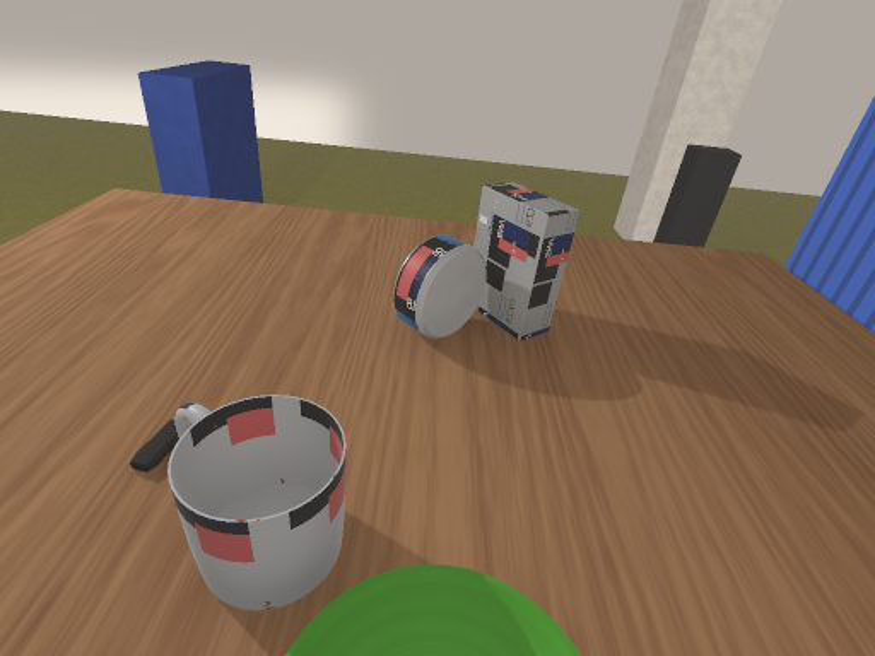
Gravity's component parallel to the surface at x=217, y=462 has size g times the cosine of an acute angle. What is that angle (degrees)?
1 degree.
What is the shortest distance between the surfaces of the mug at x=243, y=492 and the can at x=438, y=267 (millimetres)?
152 mm.
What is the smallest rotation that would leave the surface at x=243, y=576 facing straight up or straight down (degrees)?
88 degrees.
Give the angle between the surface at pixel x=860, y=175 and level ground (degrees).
90 degrees.
